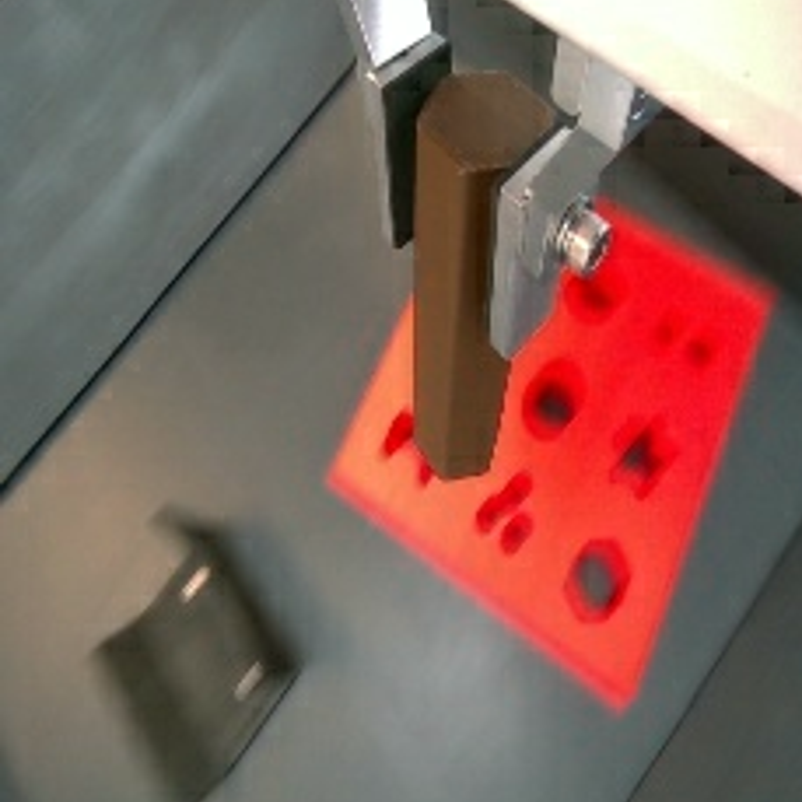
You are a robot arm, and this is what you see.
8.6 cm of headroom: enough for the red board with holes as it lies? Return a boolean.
True

